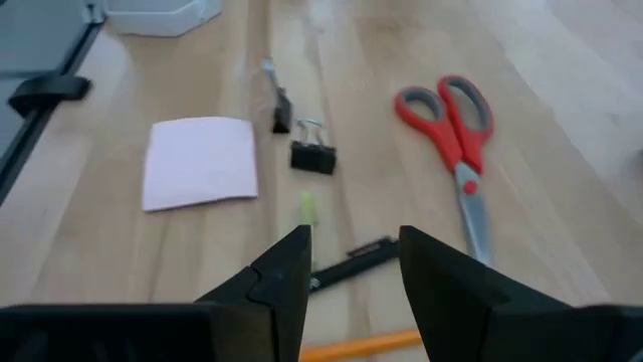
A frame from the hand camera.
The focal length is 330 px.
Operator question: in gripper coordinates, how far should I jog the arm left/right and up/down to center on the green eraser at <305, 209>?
In gripper coordinates, pointing the fingers straight at the green eraser at <305, 209> calls for a shift of 0.022 meters to the left and 0.034 meters down.
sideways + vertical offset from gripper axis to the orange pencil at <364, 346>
Move the gripper 0.010 meters to the right and 0.078 meters down.
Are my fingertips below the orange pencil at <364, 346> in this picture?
No.
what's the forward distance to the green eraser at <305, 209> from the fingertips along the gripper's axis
Something like 0.095 meters.
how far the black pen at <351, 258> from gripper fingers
0.084 meters, roughly.
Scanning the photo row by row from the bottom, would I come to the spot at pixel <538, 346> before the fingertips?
Yes.
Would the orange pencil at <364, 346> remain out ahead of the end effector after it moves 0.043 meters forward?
no
